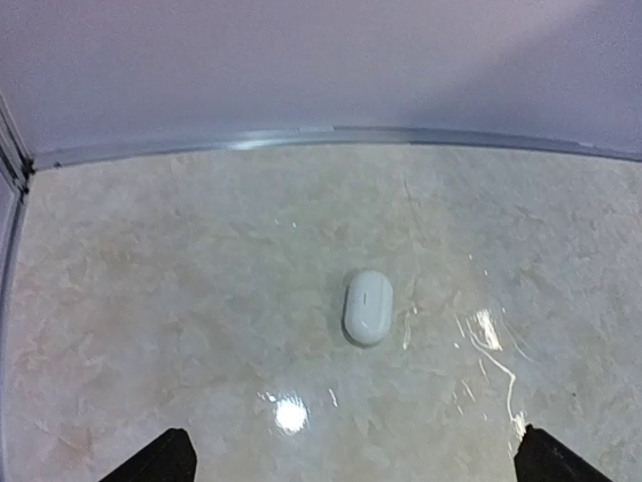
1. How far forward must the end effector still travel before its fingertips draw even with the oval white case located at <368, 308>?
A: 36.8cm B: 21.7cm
B
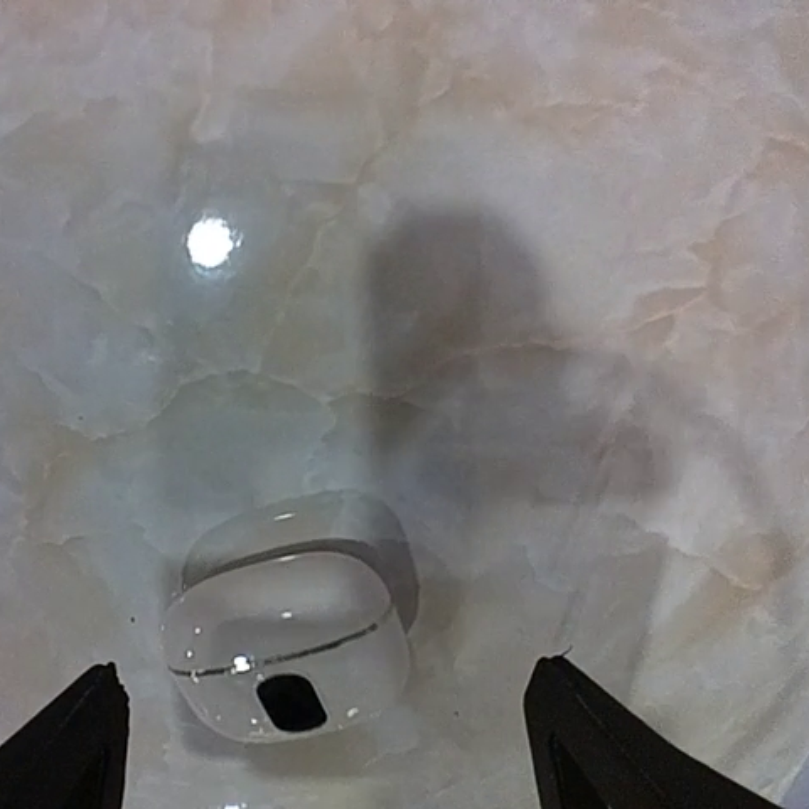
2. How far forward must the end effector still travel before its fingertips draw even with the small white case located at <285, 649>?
2.0cm.
